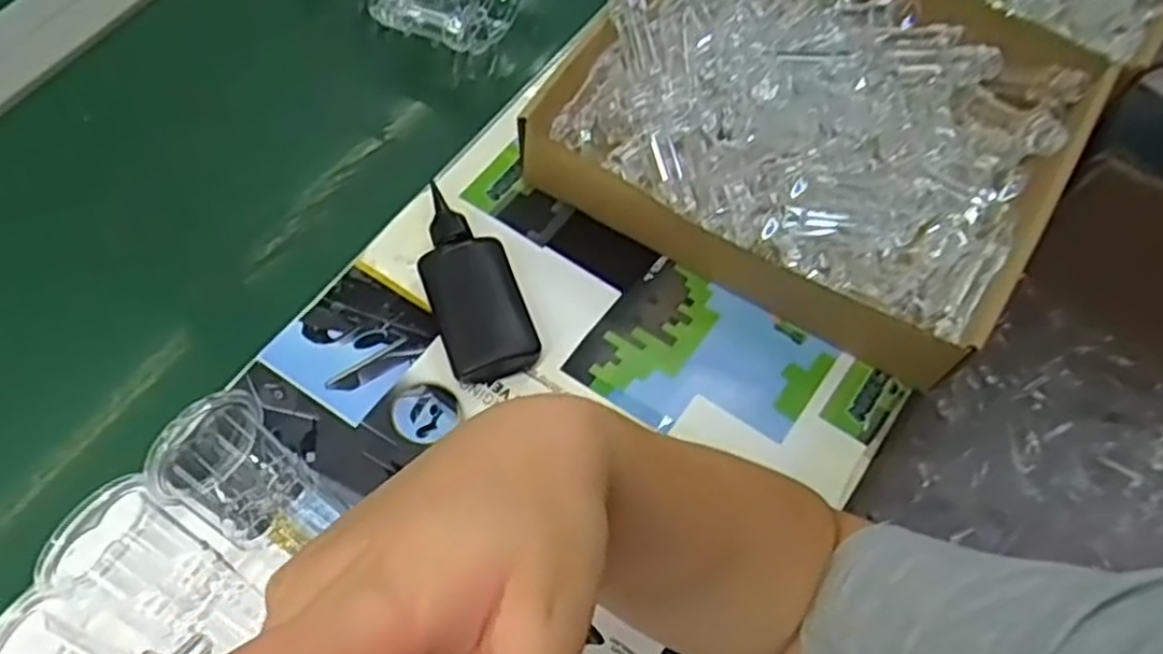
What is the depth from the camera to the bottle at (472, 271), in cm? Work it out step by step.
Edges: (432, 182), (502, 379)
Actual size parallel to the image plane: about 13.3 cm
Apparent size = sqrt((502 - 432)^2 + (379 - 182)^2) = 209 px
Focal length: about 780 px
Distance = focal length * actual size / apparent size = 780 * 13.3 / 209 = 49.6 cm
